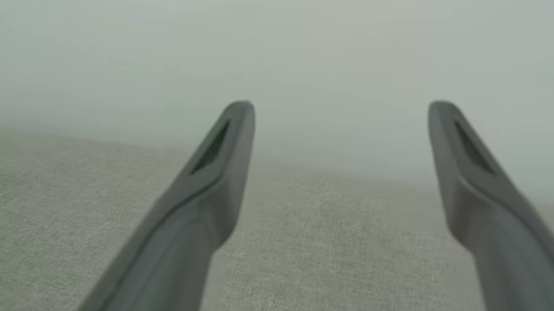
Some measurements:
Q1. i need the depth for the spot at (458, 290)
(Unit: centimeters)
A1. 31.1

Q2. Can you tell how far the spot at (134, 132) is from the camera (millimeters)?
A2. 750

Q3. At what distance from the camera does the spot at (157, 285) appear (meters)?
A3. 0.068

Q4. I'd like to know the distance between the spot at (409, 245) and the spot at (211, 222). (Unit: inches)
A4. 11.9

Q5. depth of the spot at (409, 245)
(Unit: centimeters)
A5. 35.4

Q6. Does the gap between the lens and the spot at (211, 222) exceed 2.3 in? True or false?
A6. true

